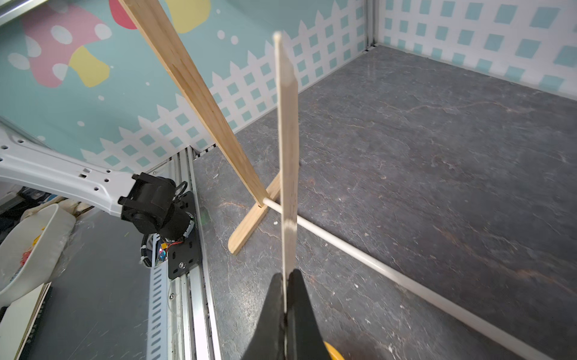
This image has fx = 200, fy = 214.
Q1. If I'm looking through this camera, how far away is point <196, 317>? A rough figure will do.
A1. 34 centimeters

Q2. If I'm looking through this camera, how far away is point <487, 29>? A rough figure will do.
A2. 44 centimeters

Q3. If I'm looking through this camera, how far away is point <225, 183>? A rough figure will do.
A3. 51 centimeters

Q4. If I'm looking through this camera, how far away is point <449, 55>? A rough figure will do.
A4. 54 centimeters

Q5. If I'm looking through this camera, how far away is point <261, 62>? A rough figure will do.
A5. 63 centimeters

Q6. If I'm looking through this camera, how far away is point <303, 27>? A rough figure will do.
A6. 62 centimeters

